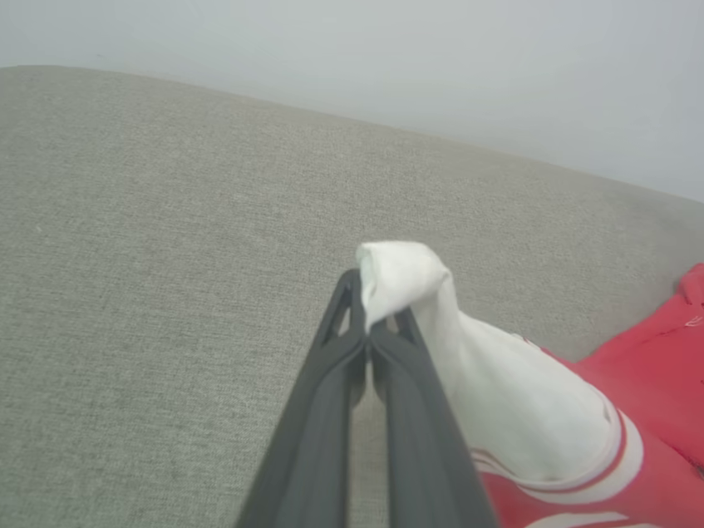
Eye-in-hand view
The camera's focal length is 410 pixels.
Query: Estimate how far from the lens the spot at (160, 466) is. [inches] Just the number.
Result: 7.7
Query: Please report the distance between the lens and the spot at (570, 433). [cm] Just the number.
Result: 12.1
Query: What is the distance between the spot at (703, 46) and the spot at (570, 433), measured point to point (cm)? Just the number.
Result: 71.7
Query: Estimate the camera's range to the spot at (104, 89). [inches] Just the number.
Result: 16.3
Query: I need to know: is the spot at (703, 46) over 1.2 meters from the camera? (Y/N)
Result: N
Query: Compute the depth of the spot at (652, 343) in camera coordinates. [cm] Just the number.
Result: 28.9
